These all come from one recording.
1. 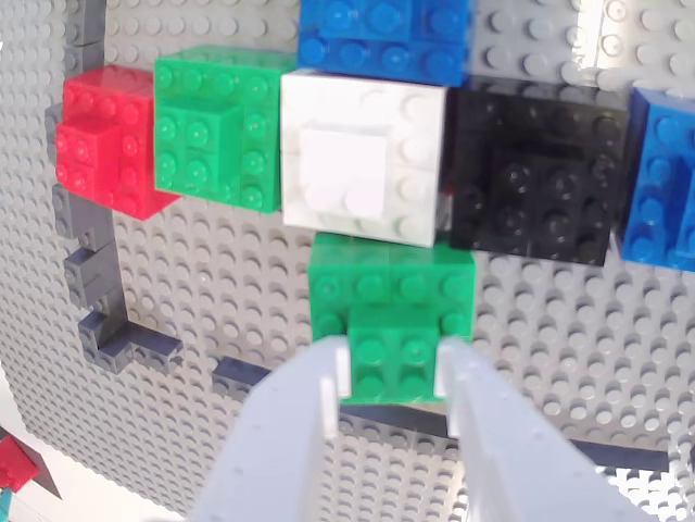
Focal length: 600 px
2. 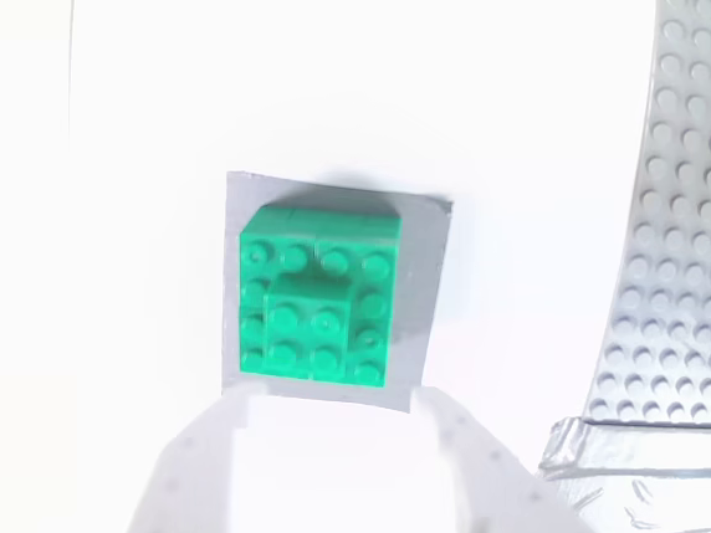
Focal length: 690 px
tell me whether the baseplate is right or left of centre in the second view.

right

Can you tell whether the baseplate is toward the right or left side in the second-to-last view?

left

